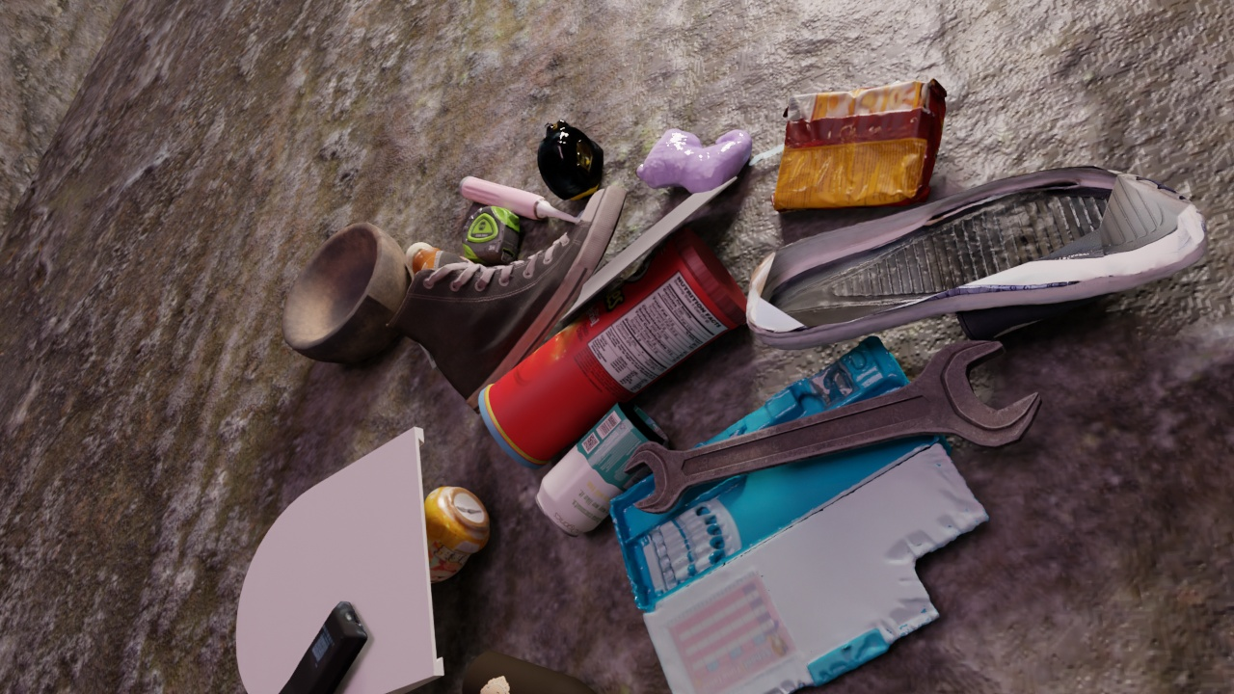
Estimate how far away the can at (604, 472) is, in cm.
66.7
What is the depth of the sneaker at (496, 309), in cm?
77.7
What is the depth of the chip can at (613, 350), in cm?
69.7
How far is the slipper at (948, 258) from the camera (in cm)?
55.8
